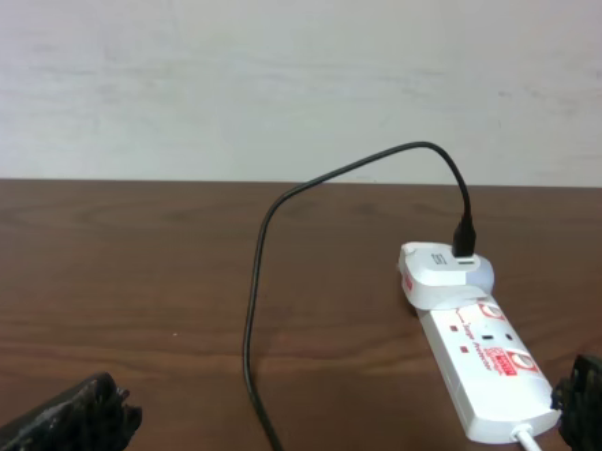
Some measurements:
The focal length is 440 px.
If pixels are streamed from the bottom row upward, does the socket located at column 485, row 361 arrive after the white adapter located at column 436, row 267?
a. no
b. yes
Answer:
a. no
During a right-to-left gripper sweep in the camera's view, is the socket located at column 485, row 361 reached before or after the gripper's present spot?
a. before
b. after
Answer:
a. before
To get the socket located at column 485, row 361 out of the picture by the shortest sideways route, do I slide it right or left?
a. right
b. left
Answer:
a. right
